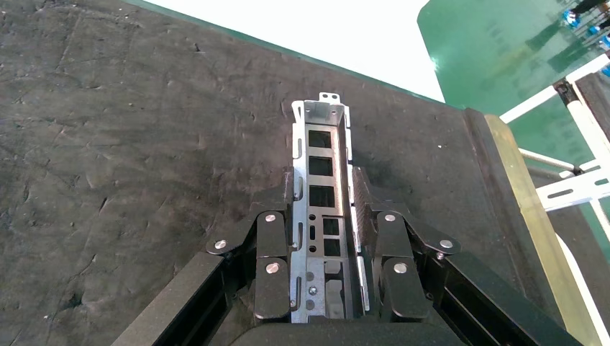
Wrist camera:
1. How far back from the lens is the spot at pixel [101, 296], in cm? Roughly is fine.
12 cm
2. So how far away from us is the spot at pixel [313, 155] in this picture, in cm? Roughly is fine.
18 cm
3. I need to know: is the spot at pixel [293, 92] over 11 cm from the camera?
Yes
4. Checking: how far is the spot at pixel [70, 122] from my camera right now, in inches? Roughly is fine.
6 in
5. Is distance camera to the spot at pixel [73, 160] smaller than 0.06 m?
No
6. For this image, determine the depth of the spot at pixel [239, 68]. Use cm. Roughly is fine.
21 cm
